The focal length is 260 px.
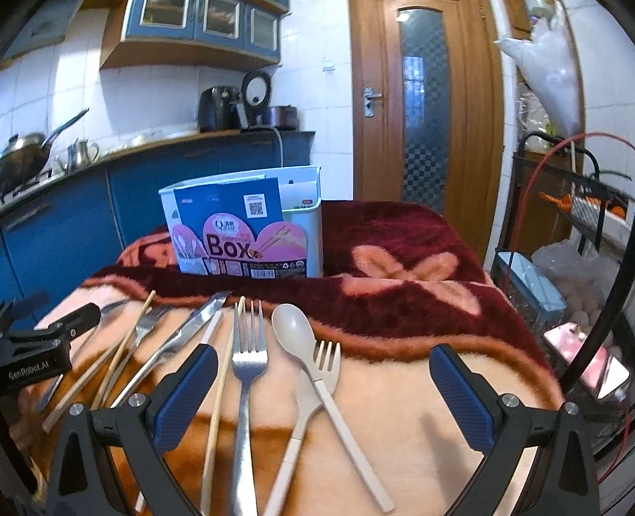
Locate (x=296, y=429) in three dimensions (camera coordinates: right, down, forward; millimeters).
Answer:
(-12, 92, 116)

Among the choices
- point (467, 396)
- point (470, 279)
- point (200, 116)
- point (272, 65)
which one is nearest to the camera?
point (467, 396)

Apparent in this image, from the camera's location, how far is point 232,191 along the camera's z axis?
22.5 cm

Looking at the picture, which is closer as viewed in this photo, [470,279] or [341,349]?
[341,349]

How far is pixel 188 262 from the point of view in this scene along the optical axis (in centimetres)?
28.7

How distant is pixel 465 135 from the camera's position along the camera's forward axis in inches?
43.24

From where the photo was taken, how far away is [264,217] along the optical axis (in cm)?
23.8

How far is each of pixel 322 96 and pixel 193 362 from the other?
1648 millimetres

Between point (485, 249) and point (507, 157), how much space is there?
0.560 m

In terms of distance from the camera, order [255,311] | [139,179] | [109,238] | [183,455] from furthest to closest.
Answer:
1. [139,179]
2. [109,238]
3. [255,311]
4. [183,455]

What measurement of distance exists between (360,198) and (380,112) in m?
0.543

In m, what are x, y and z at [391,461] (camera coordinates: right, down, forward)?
(0.038, 0.105, 0.098)

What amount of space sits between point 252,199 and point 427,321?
0.189 meters

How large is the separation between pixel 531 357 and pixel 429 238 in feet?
0.769

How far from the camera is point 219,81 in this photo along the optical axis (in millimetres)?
1282

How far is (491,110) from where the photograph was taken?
0.960 meters

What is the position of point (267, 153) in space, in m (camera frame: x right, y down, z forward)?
(-0.247, -0.520, 1.193)

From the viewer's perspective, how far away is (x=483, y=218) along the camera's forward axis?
4.021 ft

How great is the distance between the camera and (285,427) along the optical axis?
0.400ft

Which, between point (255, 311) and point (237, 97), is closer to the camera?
point (255, 311)

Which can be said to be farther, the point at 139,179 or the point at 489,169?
the point at 489,169

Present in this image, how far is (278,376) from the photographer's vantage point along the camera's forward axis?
15.8cm

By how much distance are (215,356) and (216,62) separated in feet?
5.545
